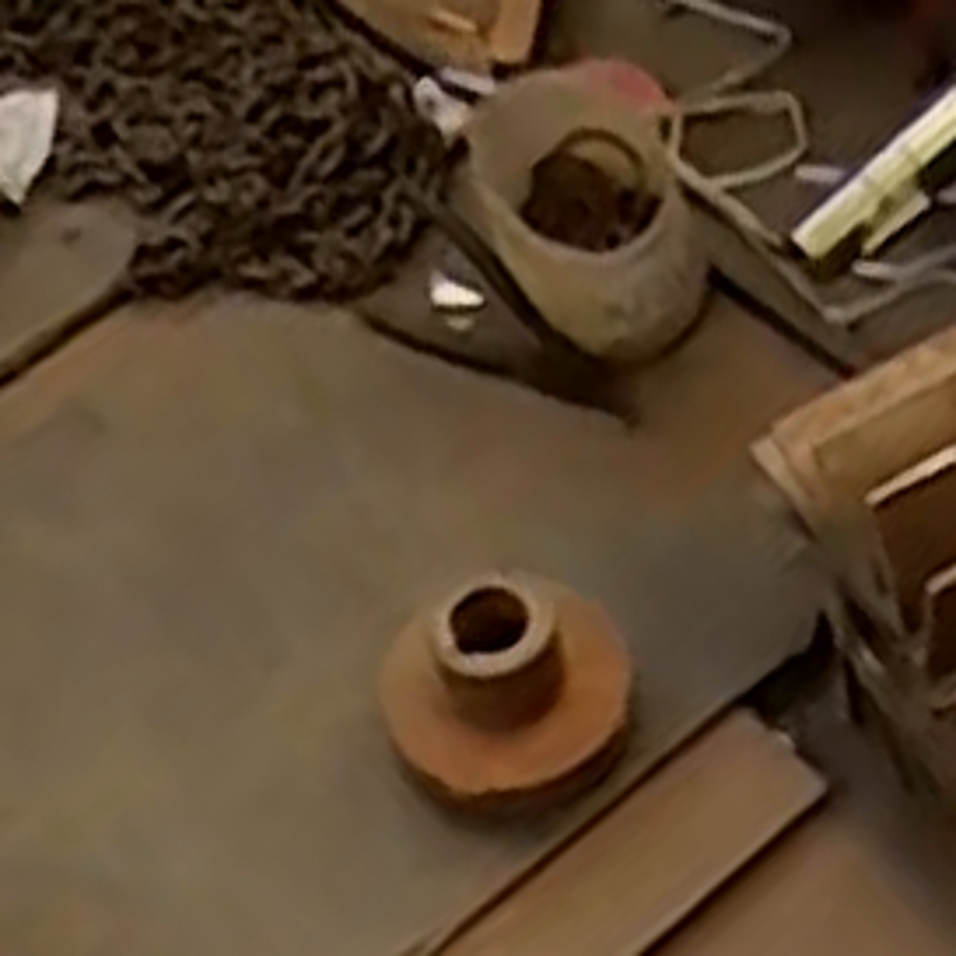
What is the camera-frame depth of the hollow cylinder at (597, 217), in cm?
120.1
